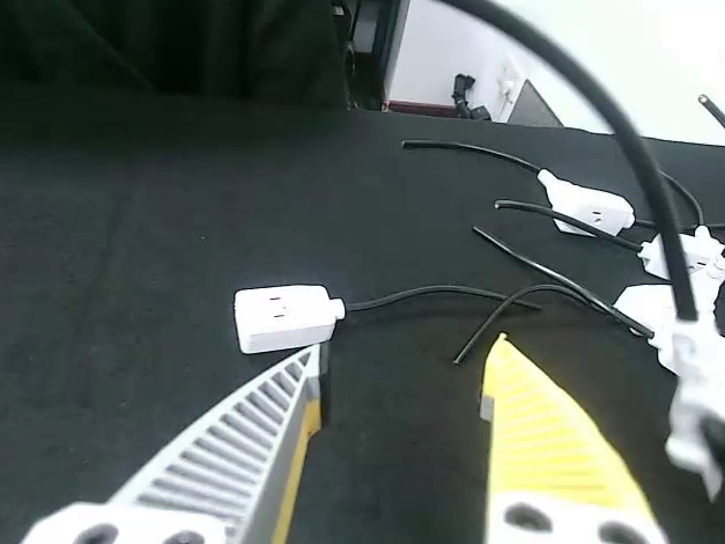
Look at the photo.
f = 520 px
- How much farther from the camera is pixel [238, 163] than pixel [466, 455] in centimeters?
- Approximately 12.0cm
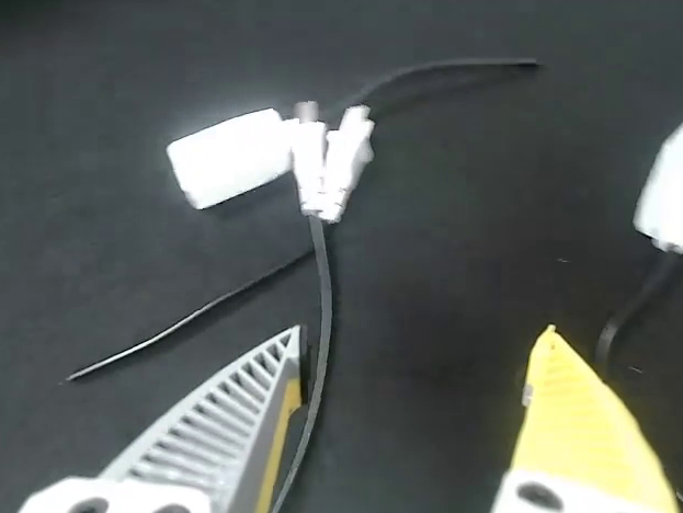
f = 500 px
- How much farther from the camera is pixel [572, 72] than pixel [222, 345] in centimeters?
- Approximately 3.4cm
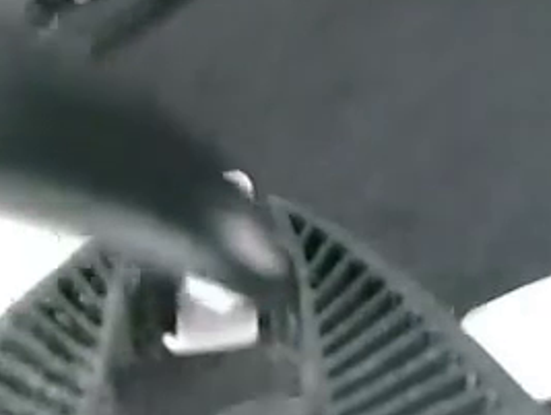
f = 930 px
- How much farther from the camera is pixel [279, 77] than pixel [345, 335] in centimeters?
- Approximately 12.8cm
